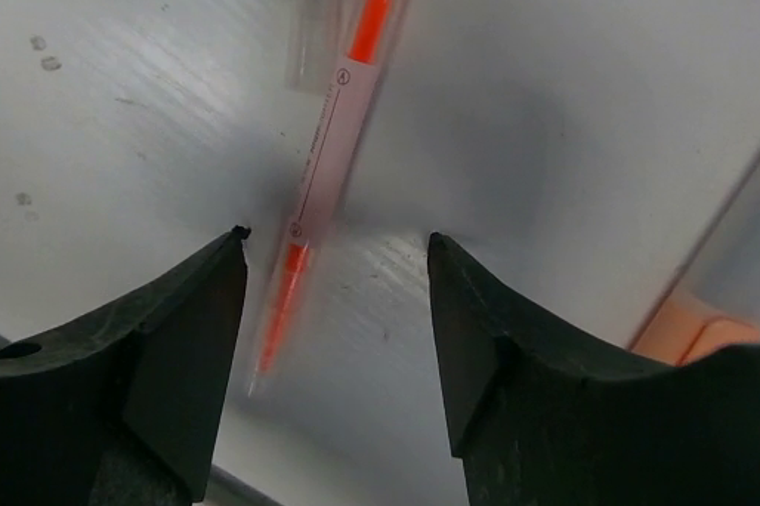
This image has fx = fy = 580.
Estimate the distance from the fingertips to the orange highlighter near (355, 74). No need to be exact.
My estimate: 5 cm.
